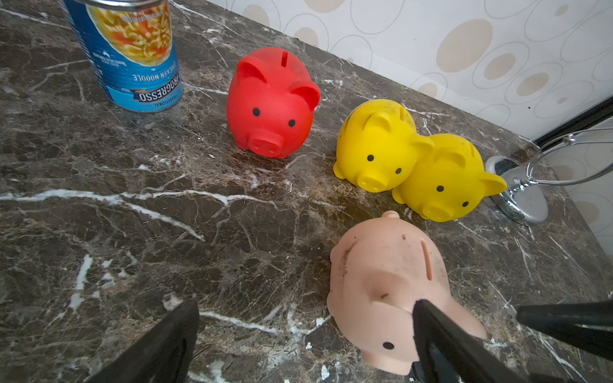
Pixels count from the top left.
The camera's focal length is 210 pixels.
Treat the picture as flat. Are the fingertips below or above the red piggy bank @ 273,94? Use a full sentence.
In the picture, the fingertips are below the red piggy bank @ 273,94.

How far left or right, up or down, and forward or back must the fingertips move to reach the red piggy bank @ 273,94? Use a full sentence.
The arm brings its fingertips to the red piggy bank @ 273,94 by translating the gripper 2.9 cm to the left, 7.2 cm up and 16.2 cm forward.

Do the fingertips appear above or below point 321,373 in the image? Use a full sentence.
The fingertips appear above point 321,373 in the image.

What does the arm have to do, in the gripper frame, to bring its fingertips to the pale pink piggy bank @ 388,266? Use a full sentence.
The hand-frame displacement from the fingertips to the pale pink piggy bank @ 388,266 is 6.5 cm to the right, 3.4 cm down and 6.0 cm forward.

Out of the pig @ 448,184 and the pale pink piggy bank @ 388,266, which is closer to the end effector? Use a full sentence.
Out of the pig @ 448,184 and the pale pink piggy bank @ 388,266, the TCP is closer to the pale pink piggy bank.

